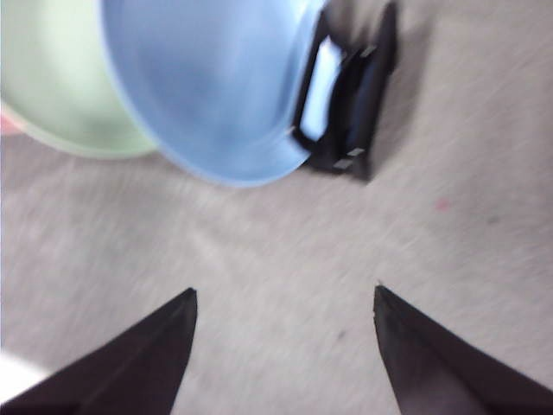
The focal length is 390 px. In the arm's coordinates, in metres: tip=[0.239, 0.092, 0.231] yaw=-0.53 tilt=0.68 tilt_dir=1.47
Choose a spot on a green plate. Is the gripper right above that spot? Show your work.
Green plate: at (58, 94)
Where the gripper would land: (364, 302)
Gap right in the image ≈ -0.224 m
Gap up in the image ≈ 0.161 m
Image right, in the arm's axes = (cos(yaw), sin(yaw)) = (cos(-0.53), sin(-0.53)) = (0.863, -0.506)
Image up, in the arm's axes = (-sin(yaw), cos(yaw)) = (0.506, 0.863)
Move = gap right × image right + gap up × image up = -0.224 × (0.863, -0.506) + 0.161 × (0.506, 0.863) = (-0.112, 0.252) m
Target = tip + move = (0.239, 0.092) + (-0.112, 0.252) = (0.127, 0.344) m
Distance to move = √((-0.112)² + 0.252²) = 0.276 m
Lined up (within 0.02 m)? 0.276 ≥ 0.02, so no
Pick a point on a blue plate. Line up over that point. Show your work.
Blue plate: at (206, 73)
Where the gripper would land: (364, 302)
Gap right in the image ≈ -0.097 m
Gap up in the image ≈ 0.164 m
Image right, in the arm's axes = (cos(yaw), sin(yaw)) = (cos(-0.53), sin(-0.53)) = (0.863, -0.506)
Image up, in the arm's axes = (-sin(yaw), cos(yaw)) = (0.506, 0.863)
Move = gap right × image right + gap up × image up = -0.097 × (0.863, -0.506) + 0.164 × (0.506, 0.863) = (-0.001, 0.191) m
Target = tip + move = (0.239, 0.092) + (-0.001, 0.191) = (0.238, 0.283) m
Distance to move = √((-0.001)² + 0.191²) = 0.191 m
Lined up before moving (within 0.02 m)? 0.191 ≥ 0.02, so no
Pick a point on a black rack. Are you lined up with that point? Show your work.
Black rack: at (377, 60)
Where the gripper would land: (364, 302)
Gap right in the image ≈ 0.024 m
Gap up in the image ≈ 0.163 m
Image right, in the arm's axes = (cos(yaw), sin(yaw)) = (cos(-0.53), sin(-0.53)) = (0.863, -0.506)
Image up, in the arm's axes = (-sin(yaw), cos(yaw)) = (0.506, 0.863)
Move = gap right × image right + gap up × image up = 0.024 × (0.863, -0.506) + 0.163 × (0.506, 0.863) = (0.103, 0.129) m
Target = tip + move = (0.239, 0.092) + (0.103, 0.129) = (0.342, 0.221) m
Distance to move = √(0.103² + 0.129²) = 0.165 m
Lined up (within 0.02 m)? 0.165 ≥ 0.02, so no
